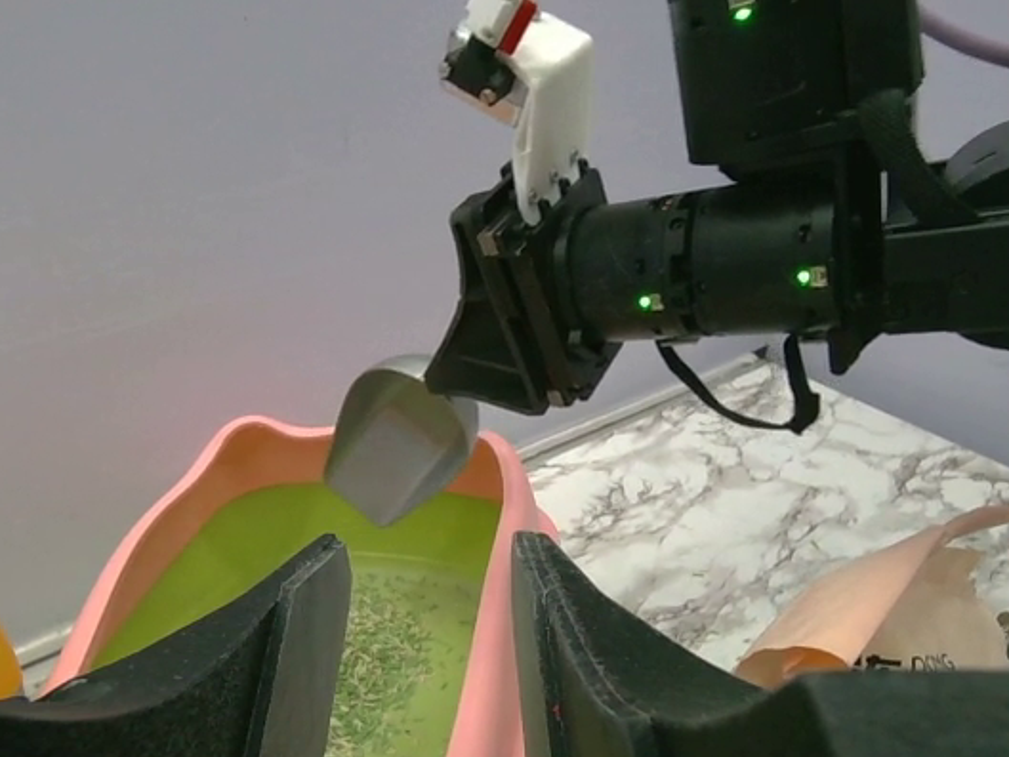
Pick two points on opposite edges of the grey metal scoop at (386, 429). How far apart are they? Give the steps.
Real size ≈ 8.5 cm
Edges: (348, 394), (447, 486)
Size in pixels = √((447 − 348)² + (486 − 394)²) = 135 px
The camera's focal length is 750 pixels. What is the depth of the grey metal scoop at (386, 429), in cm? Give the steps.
Distance from the camera = focal length × real size / size in pixels = 750 × 8.5 / 135 = 47.2 cm
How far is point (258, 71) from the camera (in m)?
0.488
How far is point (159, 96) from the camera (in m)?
0.464
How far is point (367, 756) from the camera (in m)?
0.480
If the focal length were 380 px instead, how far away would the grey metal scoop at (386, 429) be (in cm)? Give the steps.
Distance from the camera = focal length × real size / size in pixels = 380 × 8.5 / 135 = 23.9 cm
